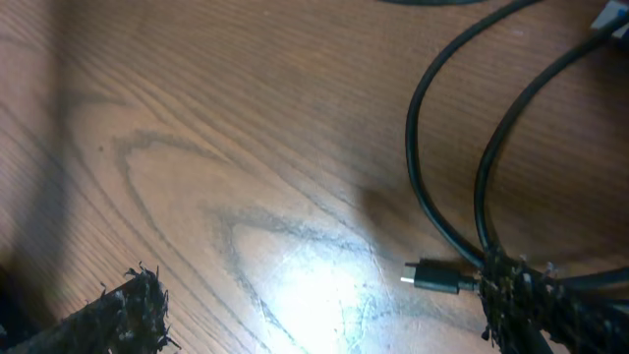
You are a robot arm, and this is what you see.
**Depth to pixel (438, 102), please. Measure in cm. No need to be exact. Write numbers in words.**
sixteen centimetres

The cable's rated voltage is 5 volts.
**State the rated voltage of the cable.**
5 volts

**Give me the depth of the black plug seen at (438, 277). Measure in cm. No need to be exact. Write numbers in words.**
fifteen centimetres

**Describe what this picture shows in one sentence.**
A close view of a brown wood-grain surface with black cables on the right, a bright patch of reflected light, and dark gripper tips at the bottom edge.

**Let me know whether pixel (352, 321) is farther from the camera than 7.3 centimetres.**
yes

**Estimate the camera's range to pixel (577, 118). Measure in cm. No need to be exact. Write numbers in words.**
fourteen centimetres

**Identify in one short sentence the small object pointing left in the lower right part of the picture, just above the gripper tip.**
It is a black cable connector with a metal end.

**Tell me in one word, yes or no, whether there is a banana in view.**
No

